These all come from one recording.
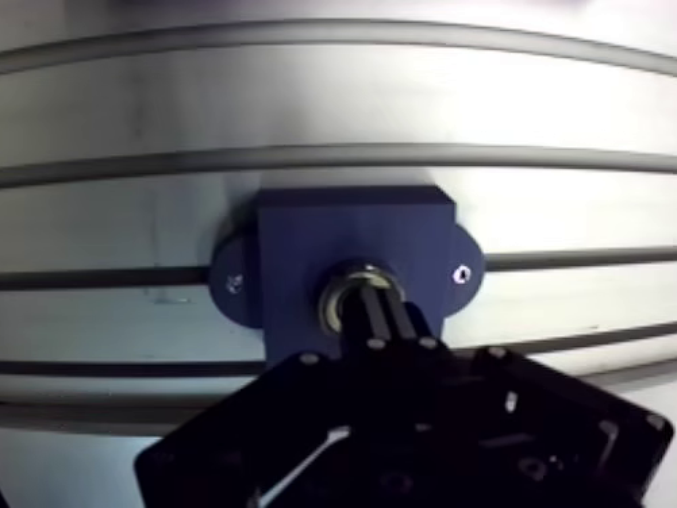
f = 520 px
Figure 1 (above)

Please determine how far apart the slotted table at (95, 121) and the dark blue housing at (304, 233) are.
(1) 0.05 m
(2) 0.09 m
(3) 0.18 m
2
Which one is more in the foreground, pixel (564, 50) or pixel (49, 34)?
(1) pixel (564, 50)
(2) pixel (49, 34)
2
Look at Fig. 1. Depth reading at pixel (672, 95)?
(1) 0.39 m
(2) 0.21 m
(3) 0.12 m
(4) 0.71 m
2
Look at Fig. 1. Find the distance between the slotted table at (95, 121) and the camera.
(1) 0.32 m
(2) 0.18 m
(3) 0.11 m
2
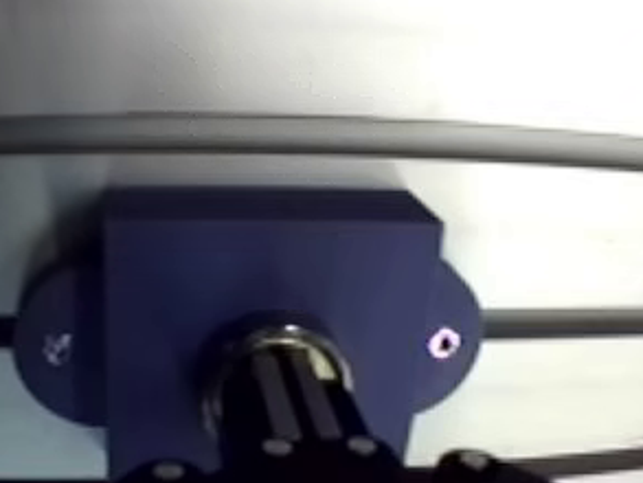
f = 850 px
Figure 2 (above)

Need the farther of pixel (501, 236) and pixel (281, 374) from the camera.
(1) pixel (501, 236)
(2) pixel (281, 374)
1
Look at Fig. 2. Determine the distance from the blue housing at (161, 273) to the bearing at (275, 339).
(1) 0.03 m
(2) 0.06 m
1
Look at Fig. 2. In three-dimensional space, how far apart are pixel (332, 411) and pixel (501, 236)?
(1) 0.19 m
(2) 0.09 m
2
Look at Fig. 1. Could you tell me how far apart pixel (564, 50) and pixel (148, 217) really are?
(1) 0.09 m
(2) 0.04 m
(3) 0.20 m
3
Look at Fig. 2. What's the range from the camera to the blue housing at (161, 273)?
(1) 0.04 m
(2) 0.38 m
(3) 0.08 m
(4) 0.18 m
4
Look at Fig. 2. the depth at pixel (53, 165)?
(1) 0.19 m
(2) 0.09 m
1
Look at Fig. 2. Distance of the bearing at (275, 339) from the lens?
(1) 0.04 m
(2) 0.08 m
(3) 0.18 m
3
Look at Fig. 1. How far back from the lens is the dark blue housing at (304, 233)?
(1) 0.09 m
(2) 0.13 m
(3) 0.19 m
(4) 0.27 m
3
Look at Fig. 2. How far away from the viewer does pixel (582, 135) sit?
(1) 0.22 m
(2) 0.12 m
1
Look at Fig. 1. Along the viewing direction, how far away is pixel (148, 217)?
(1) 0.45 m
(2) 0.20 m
2
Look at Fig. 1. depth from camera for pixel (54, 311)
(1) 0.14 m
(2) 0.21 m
2
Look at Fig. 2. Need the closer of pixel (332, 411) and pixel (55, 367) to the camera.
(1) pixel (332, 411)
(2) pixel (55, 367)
1
